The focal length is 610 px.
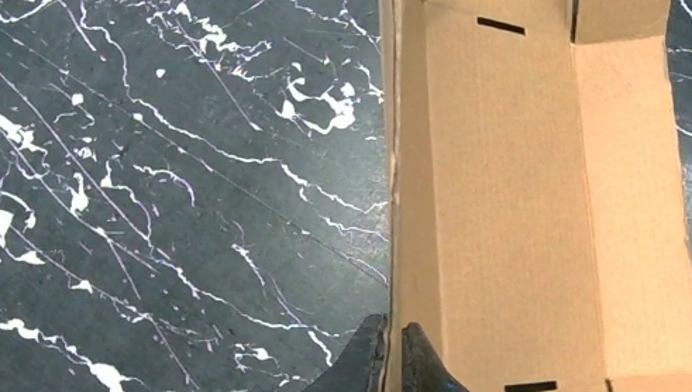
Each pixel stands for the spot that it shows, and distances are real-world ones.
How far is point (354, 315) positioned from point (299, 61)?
139mm

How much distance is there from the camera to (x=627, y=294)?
280 mm

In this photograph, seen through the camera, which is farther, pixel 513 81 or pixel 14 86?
pixel 14 86

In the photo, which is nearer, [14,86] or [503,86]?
[503,86]

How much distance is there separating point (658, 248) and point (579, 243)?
0.134 ft

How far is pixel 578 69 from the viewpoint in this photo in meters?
0.308

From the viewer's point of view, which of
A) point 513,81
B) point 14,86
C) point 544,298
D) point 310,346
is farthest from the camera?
point 14,86

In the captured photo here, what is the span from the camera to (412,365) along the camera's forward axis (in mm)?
107

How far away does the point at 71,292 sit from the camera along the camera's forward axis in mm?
343

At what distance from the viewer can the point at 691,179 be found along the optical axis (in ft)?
0.996

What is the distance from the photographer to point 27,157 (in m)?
0.355

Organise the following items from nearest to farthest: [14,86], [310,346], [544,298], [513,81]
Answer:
[544,298] → [513,81] → [310,346] → [14,86]

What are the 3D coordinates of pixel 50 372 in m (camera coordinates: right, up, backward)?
(-0.161, -0.097, -0.339)

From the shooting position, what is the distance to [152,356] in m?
0.332

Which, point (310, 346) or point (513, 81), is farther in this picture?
point (310, 346)

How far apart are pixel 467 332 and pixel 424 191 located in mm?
63

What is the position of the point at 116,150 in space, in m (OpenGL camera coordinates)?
(-0.124, 0.024, -0.349)

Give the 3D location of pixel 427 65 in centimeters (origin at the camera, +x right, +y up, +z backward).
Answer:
(3.7, 5.8, -27.8)

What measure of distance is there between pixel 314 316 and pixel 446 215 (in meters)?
0.101

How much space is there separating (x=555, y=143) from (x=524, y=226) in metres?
0.048

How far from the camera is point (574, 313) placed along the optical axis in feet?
0.896

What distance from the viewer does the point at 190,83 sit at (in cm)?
34.7

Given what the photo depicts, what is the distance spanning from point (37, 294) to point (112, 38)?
0.479 feet
